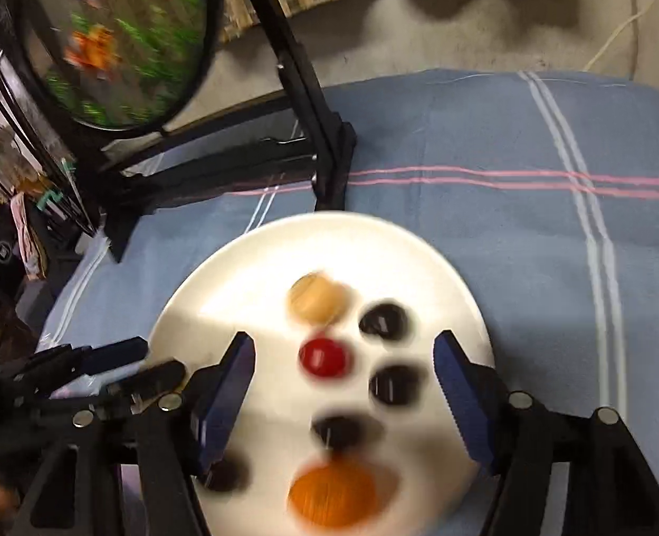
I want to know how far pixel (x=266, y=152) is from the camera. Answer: Approximately 0.306 metres
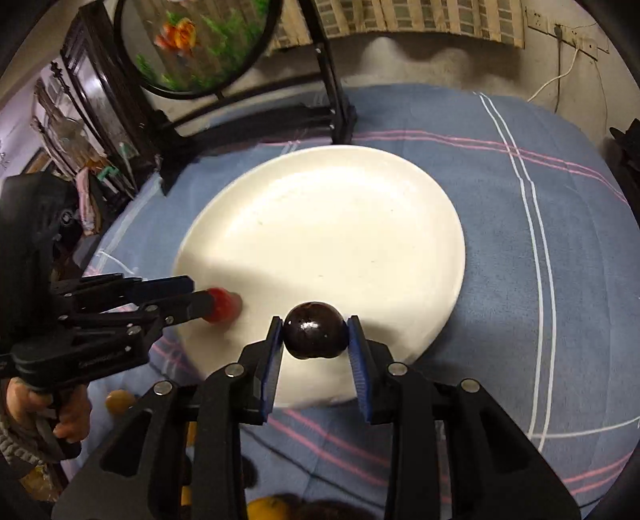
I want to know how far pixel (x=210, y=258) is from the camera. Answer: Approximately 0.239 metres
